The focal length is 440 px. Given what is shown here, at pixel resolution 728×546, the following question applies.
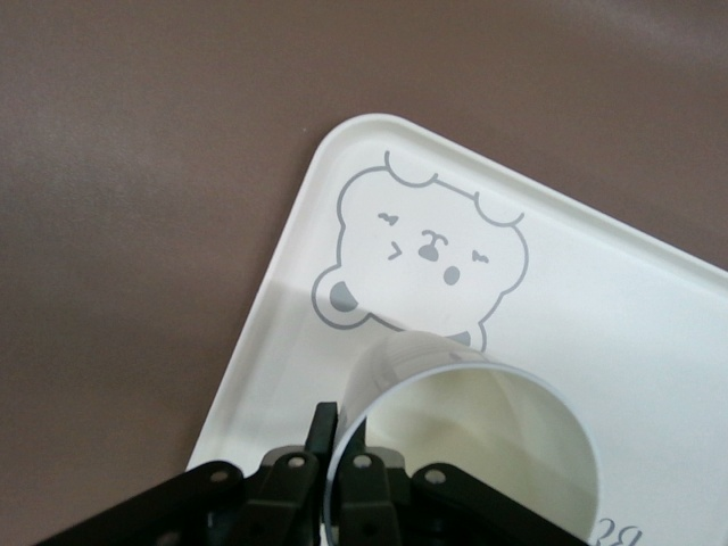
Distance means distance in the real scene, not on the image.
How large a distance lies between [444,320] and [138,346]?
0.491 ft

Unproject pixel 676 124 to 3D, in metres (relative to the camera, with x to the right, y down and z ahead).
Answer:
(0.169, -0.084, 0.240)

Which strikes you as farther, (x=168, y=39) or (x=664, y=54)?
(x=664, y=54)

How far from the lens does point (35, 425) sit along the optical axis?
0.673ft

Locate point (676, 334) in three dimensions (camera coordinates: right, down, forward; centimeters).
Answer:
(17.2, 3.2, 24.4)

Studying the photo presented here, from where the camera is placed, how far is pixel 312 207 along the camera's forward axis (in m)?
0.213

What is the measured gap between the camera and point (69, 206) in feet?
0.667

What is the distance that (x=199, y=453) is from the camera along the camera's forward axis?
0.207 meters

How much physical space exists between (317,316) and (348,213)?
0.053 m

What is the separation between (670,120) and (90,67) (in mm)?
297

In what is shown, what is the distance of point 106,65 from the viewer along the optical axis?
7.98 inches

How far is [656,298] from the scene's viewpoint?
241 millimetres

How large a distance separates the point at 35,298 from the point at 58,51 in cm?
11.4

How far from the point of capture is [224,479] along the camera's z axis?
0.112 meters

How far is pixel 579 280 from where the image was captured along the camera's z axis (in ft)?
0.767

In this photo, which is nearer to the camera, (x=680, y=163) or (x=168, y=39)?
(x=168, y=39)

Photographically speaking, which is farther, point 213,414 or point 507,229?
point 507,229
